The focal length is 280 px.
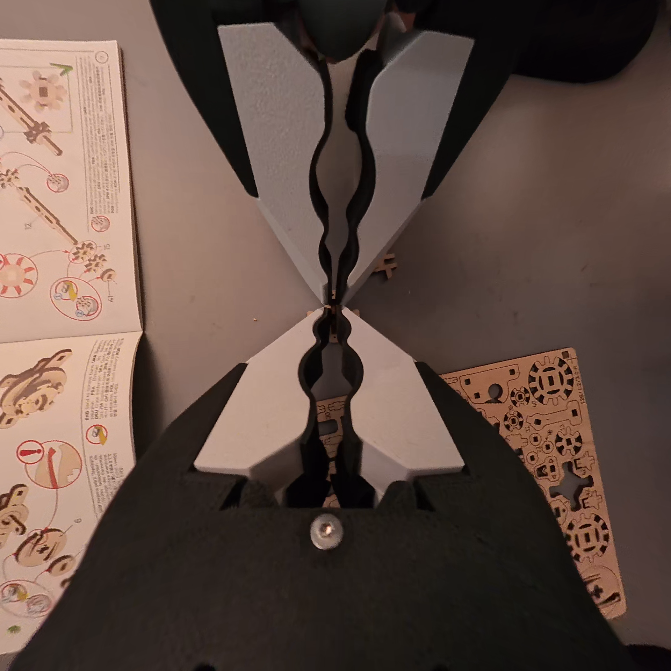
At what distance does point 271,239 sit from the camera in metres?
0.156

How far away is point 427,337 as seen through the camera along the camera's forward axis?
166mm

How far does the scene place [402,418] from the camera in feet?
0.249

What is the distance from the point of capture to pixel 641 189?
0.187 meters

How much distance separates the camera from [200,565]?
0.046 m

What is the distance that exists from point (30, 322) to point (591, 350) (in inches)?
12.40

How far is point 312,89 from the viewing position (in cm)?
7.6

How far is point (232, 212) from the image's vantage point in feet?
0.506

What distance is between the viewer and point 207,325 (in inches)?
5.93

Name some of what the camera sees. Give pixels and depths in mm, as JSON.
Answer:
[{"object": "open instruction booklet", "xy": [65, 217], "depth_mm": 142}, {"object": "laser-cut wooden parts sheet", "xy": [544, 435], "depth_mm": 170}]

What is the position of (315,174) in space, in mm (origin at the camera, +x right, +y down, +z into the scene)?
(-7, -57, 99)

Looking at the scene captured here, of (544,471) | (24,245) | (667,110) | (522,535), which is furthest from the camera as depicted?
(667,110)

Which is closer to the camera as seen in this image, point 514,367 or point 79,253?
point 79,253

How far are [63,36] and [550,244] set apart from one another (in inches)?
11.63

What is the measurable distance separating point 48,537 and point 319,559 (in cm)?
16.1

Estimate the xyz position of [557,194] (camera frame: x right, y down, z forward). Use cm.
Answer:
(14.1, -9.0, 17.9)

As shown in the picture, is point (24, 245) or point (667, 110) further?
point (667, 110)

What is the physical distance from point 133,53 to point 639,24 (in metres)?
0.294
